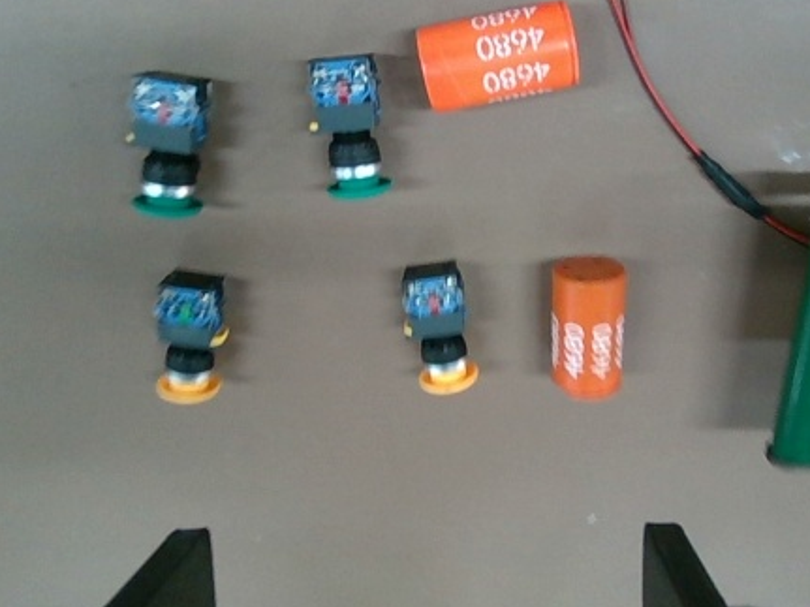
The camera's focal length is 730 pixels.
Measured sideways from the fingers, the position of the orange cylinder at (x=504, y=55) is 0.9 inches right.
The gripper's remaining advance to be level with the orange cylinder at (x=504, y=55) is 8.8 inches.
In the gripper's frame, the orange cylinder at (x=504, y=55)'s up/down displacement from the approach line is 5.9 inches up.
